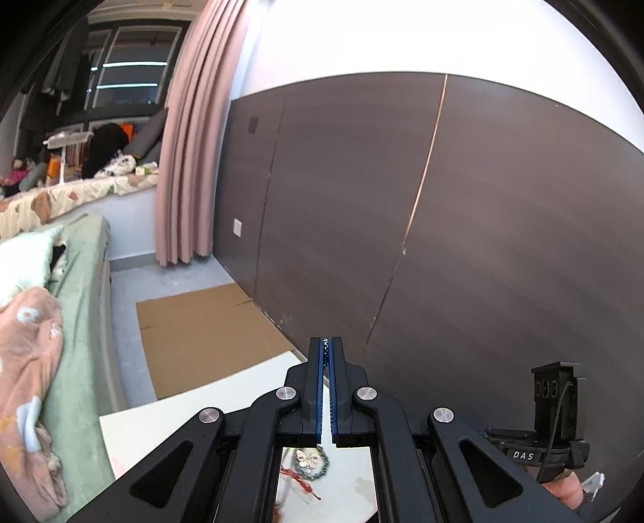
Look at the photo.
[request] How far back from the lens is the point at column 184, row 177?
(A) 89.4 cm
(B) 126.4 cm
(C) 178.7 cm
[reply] B
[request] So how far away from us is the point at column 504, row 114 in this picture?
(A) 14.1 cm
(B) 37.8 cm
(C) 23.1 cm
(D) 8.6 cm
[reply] B
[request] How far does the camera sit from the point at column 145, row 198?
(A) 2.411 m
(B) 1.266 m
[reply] B
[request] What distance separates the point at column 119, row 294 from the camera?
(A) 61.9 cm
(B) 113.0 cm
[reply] B
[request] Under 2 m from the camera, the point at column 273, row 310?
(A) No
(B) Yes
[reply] B
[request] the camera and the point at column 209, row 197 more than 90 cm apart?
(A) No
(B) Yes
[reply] B
